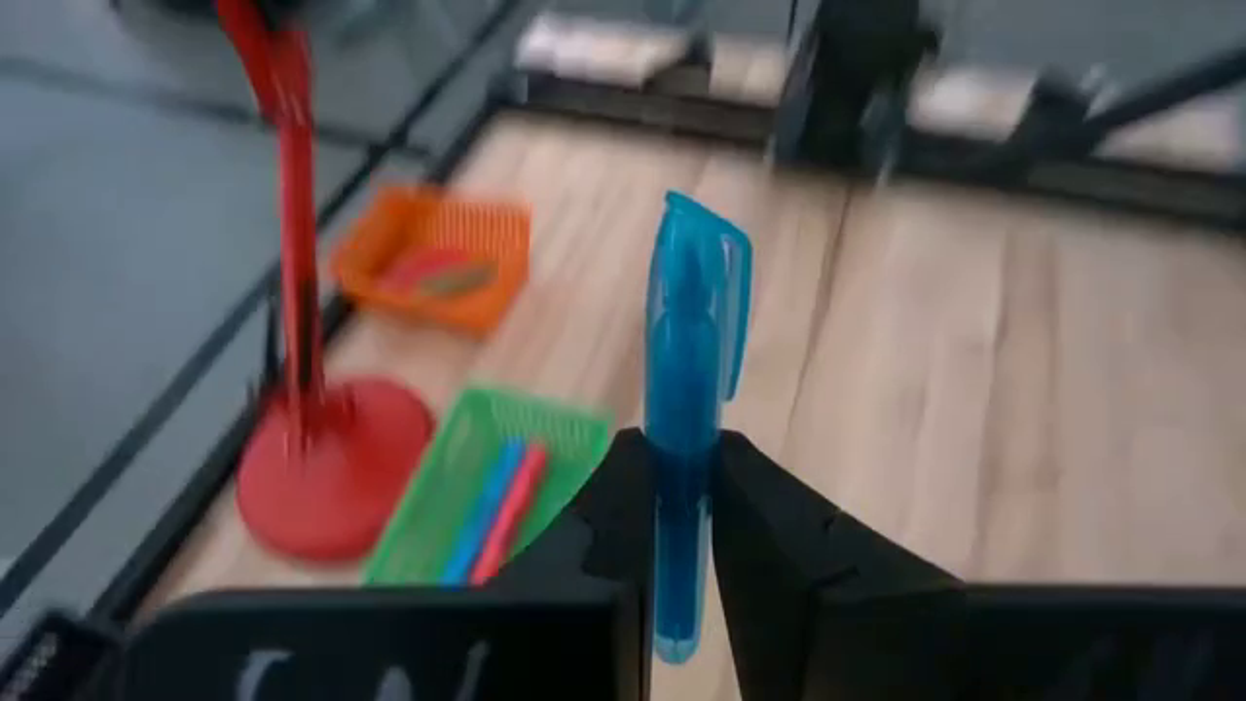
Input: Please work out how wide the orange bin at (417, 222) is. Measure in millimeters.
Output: 158 mm
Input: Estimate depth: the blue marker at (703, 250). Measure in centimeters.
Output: 9.0 cm
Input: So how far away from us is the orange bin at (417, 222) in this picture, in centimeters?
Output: 59.4 cm
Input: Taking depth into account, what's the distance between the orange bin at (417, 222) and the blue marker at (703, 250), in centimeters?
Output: 55.6 cm
